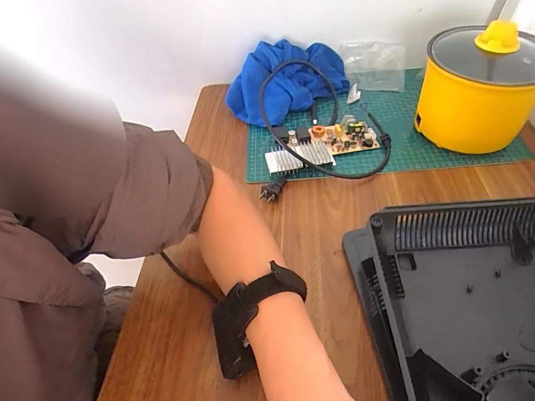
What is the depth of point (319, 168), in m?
0.478
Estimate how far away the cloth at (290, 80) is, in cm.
58.2
